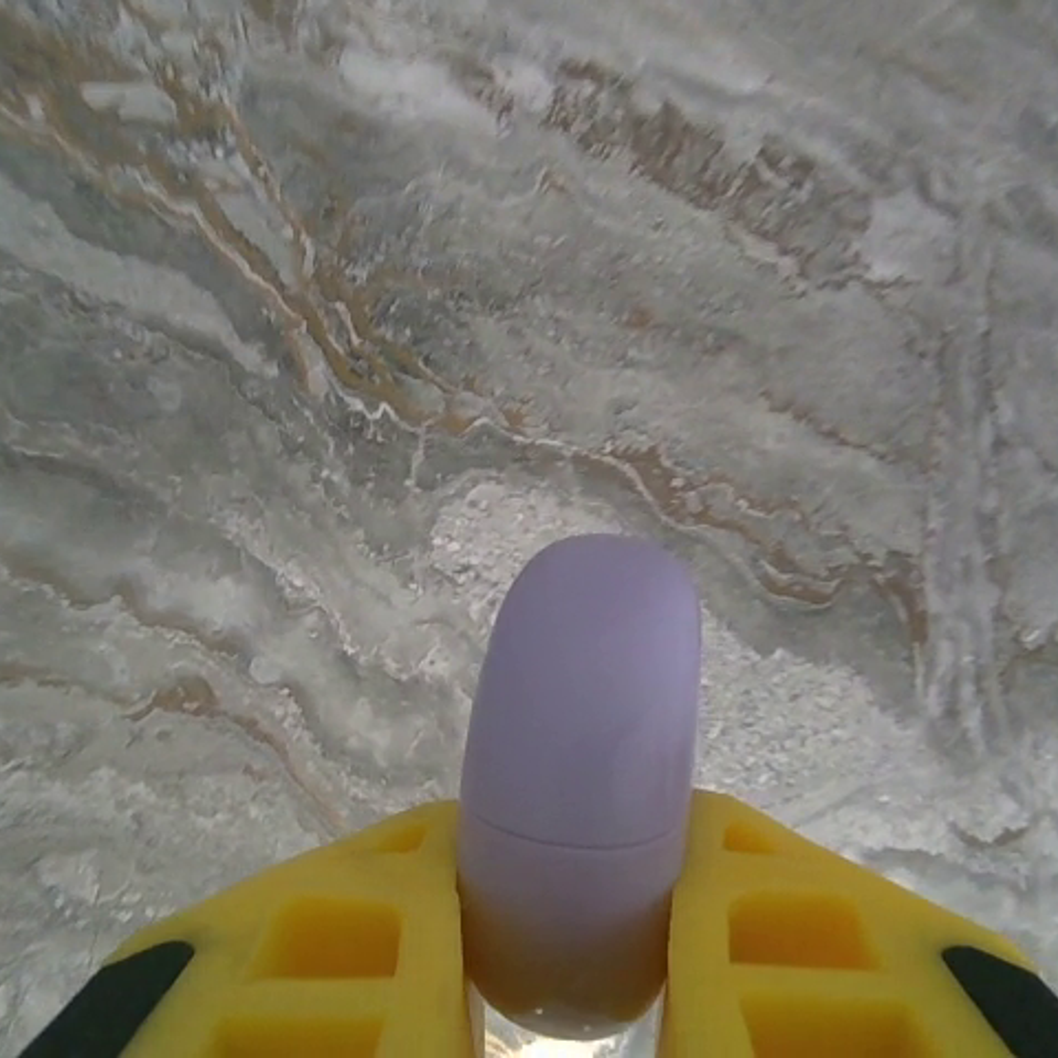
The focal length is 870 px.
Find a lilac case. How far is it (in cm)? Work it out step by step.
Pixel: (580, 706)
Endpoints: (461, 772), (689, 797)
Size in the image = √((689 - 461)² + (797 - 772)²) = 229 px
Real size ≈ 1.9 cm
Depth = focal length · real size / size in the image = 870 · 1.9 / 229 = 7.2 cm
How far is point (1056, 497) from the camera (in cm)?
31.7
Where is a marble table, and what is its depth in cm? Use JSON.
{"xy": [166, 331], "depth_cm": 16.4}
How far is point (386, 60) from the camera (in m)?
0.20
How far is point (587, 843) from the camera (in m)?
0.07
